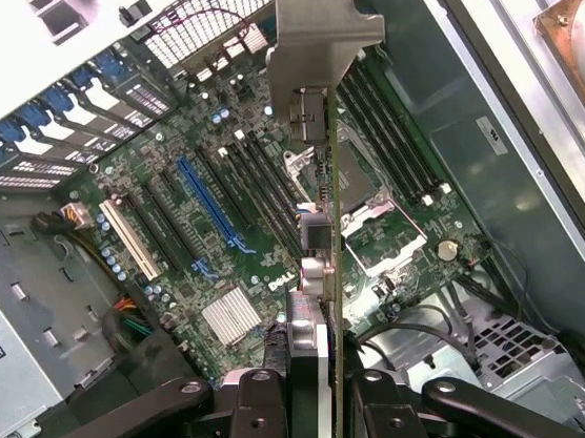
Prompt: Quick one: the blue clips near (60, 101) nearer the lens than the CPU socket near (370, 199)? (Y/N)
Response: Y

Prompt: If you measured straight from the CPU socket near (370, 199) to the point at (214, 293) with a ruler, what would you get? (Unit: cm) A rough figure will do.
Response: Around 18 centimetres.

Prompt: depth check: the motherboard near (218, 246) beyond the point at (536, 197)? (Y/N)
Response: Y

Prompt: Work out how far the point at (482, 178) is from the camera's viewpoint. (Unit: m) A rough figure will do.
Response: 0.34 metres, roughly.

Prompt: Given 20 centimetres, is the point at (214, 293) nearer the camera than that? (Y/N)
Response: N

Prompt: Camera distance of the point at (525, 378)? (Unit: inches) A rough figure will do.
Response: 13 inches or so.

